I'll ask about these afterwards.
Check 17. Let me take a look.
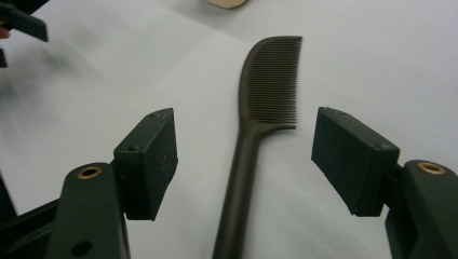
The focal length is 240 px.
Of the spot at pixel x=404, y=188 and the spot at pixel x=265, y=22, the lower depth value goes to the spot at pixel x=404, y=188.
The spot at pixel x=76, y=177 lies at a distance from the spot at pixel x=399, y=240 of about 95 millimeters.
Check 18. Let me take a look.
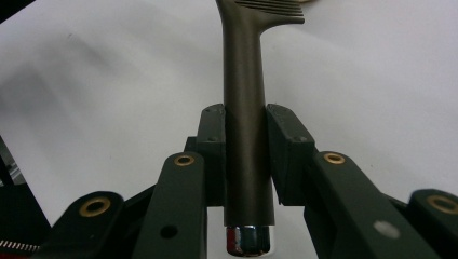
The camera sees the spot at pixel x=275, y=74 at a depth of 214 millimeters.
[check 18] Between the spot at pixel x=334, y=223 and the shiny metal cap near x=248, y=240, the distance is 32 millimeters.
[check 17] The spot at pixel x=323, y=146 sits 100 millimeters from the camera.
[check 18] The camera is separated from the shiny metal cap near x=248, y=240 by 78 millimeters.
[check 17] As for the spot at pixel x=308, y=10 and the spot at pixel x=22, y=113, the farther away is the spot at pixel x=22, y=113.
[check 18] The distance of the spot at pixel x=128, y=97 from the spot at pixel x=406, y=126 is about 244 millimeters.
